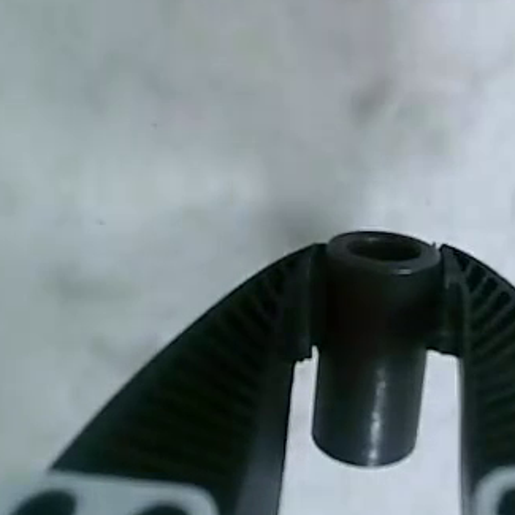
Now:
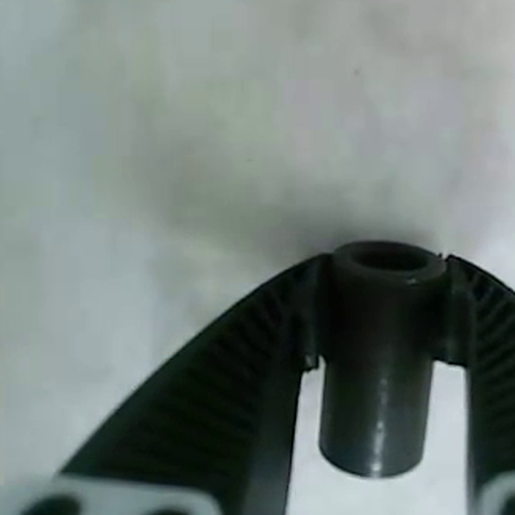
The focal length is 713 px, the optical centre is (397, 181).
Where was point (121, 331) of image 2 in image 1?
[67, 402]
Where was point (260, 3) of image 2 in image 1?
[63, 105]
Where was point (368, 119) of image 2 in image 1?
[186, 163]
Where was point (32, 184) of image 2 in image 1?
out of view
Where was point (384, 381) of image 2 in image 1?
moved
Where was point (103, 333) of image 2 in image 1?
[54, 407]
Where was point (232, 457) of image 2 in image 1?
on the gripper
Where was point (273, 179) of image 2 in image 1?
[132, 239]
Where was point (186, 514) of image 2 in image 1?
on the gripper
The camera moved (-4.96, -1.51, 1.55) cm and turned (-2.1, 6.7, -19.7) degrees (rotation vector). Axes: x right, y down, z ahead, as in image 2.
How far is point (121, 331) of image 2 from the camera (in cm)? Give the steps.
In image 1: (67, 402)
Lens distortion: small
With the camera's turn undone = (67, 402) rotated by (2.1, -6.7, 19.7) degrees = (-92, 243)
Disparity in x = -92 − 121 = -213 px
Pixels from centre = -92 − 397 = -489 px
Depth = (focal length × move right − pixels from centre × move ahead) / disparity = (713 × (-4.96) − (-489) × 1.55) / (-213) = (-3536.48 − (-757.95)) / (-213) = -2778.53 / (-213) = 13.0 cm
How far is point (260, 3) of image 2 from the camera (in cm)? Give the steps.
In image 1: (63, 105)
Lens distortion: small
With the camera's turn undone = (63, 105) rotated by (2.1, -6.7, 19.7) degrees = (8, -57)
Disparity in x = 8 − 260 = -252 px
Pixels from centre = 8 − 397 = -389 px
Depth = (focal length × move right − pixels from centre × move ahead) / disparity = (713 × (-4.96) − (-389) × 1.55) / (-252) = (-3536.48 − (-602.95)) / (-252) = -2933.53 / (-252) = 11.6 cm
